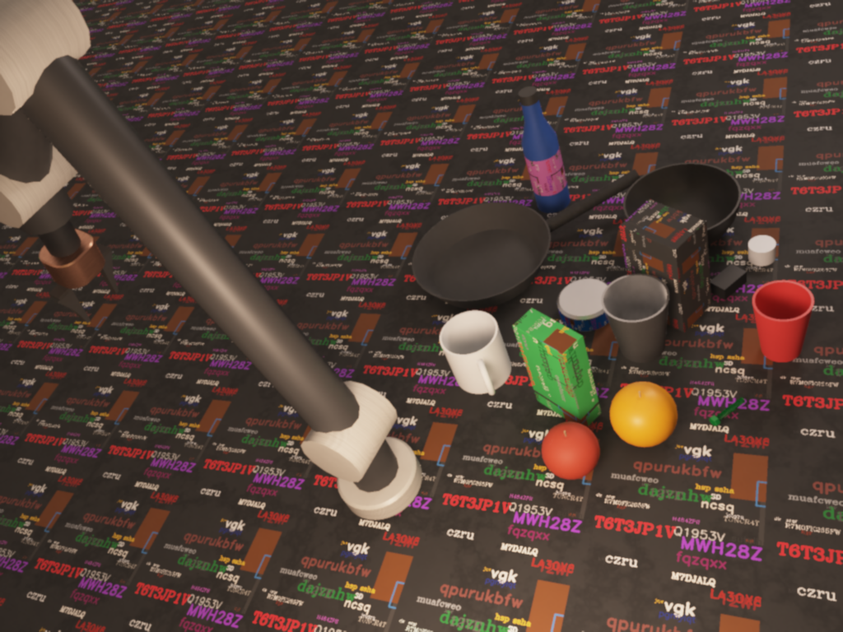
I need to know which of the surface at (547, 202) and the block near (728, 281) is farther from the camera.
the surface at (547, 202)
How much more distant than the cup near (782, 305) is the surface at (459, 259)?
0.34 metres
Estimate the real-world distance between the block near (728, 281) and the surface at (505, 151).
0.58 metres
